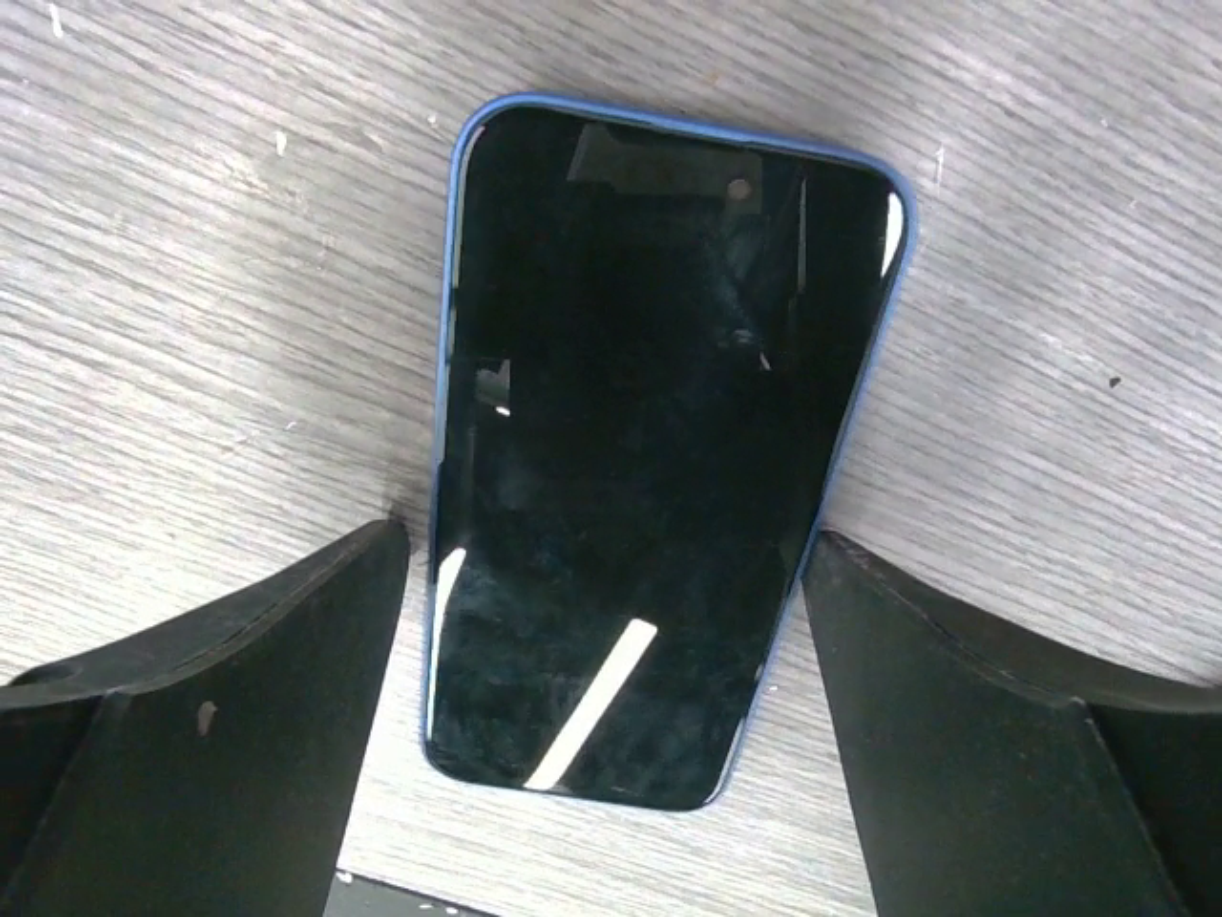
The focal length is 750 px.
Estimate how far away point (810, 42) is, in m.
0.11
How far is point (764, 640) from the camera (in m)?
0.15
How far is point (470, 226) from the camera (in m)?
0.12
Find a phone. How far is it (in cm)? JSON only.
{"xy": [673, 285], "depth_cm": 12.1}
